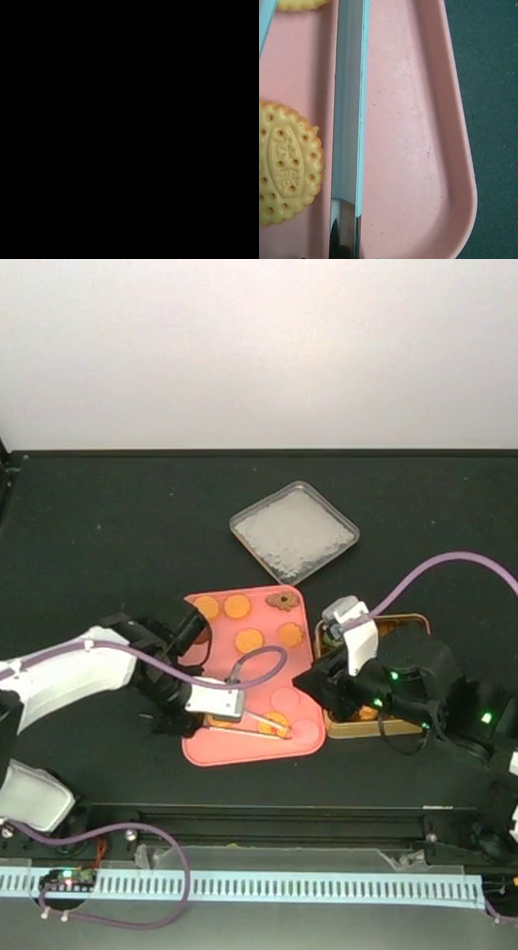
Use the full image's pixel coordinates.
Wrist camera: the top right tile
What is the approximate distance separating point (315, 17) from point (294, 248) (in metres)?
0.096

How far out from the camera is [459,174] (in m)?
0.121

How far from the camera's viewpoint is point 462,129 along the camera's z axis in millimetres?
115

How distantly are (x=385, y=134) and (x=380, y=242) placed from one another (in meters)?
0.048

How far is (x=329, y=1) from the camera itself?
0.101 metres

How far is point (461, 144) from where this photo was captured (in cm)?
11.7

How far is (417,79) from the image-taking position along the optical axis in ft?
0.384

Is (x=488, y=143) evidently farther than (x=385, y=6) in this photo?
Yes

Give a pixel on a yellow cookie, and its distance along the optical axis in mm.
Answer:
(270,173), 95 mm

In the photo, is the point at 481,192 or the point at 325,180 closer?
the point at 325,180

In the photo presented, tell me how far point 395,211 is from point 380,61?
0.213ft

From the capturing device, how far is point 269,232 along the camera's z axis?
0.106 metres

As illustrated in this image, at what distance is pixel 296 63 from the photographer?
10.3cm

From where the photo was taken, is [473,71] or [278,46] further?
[473,71]

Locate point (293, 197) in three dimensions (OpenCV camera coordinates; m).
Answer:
(-0.036, 0.026, 0.098)

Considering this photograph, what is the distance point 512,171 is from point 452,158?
0.112ft

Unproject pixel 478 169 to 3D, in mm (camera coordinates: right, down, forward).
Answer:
(40, 18, 131)

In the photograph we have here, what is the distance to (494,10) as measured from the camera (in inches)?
4.93
